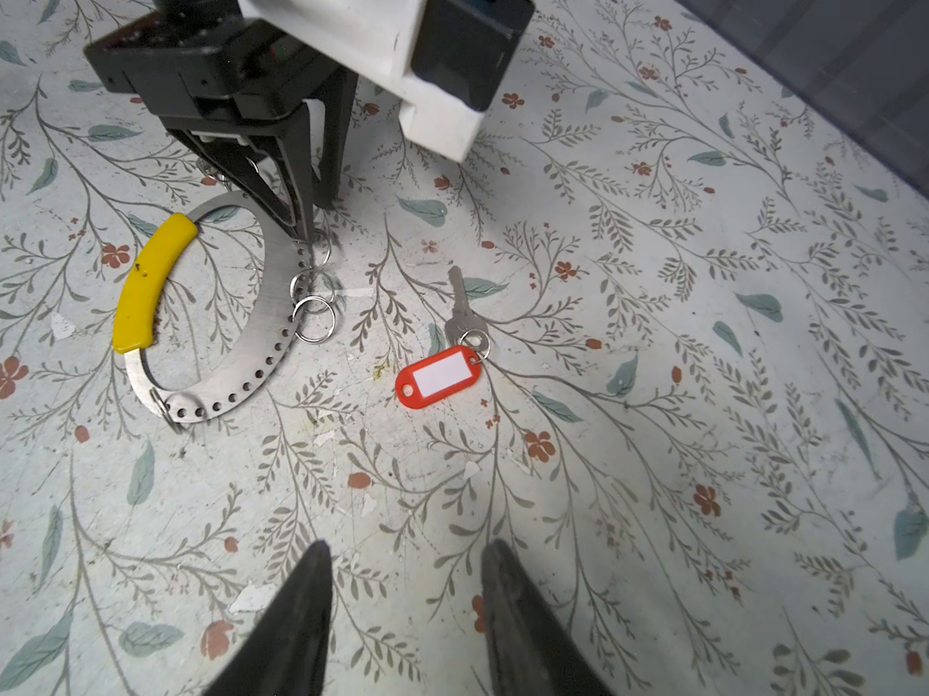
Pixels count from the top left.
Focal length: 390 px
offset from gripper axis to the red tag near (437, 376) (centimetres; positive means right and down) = [1.7, 2.3]
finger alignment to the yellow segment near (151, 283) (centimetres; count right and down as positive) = [-13.6, -1.8]
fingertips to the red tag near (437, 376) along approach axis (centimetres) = 11.7
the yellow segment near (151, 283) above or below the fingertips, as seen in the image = above
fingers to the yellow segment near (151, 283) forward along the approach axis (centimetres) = 14.0
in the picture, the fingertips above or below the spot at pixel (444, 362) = below
